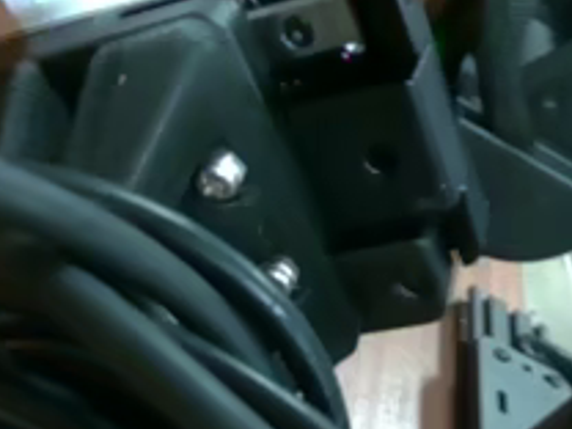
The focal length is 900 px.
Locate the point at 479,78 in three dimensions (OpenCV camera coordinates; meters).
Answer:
(0.051, -0.036, 0.233)

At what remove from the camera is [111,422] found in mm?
91

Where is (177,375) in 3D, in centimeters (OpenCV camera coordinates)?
(-0.9, 1.4, 7.9)

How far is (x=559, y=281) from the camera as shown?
597 mm

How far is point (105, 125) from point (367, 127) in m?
0.044

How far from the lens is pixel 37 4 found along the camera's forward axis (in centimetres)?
16.4

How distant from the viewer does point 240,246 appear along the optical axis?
149mm

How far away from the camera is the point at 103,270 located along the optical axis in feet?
0.271

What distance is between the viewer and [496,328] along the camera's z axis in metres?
0.482

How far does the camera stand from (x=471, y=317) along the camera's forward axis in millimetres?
494

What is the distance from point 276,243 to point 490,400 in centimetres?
31.4

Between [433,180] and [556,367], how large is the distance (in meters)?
0.359

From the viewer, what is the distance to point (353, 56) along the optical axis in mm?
158

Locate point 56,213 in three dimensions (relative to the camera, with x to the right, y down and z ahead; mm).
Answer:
(-18, 0, 81)

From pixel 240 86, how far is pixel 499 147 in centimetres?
9.9

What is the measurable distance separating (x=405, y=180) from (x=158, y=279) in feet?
0.279

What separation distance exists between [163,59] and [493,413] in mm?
336

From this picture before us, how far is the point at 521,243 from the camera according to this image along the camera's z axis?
0.802ft
